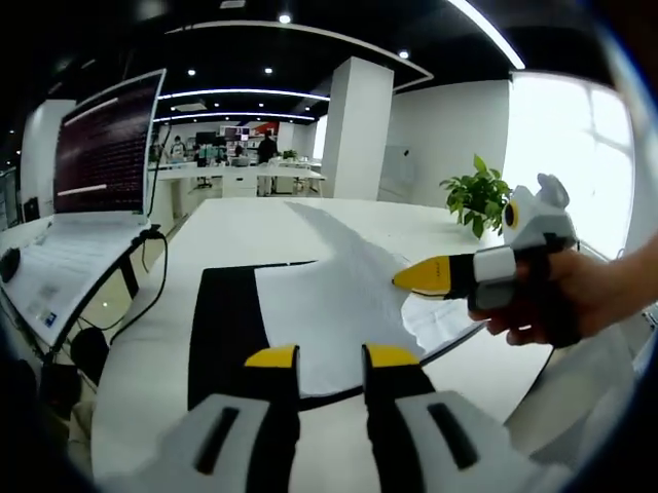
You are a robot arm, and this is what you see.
Seen from the camera, the spot at (x=268, y=84) lies at a depth of 386.5 cm.
The distance from the camera to the potted plant at pixel (x=478, y=189) comes out to 80.1 cm.
Along the camera's viewing axis, the folder at pixel (x=221, y=329) is 26.7 cm out.
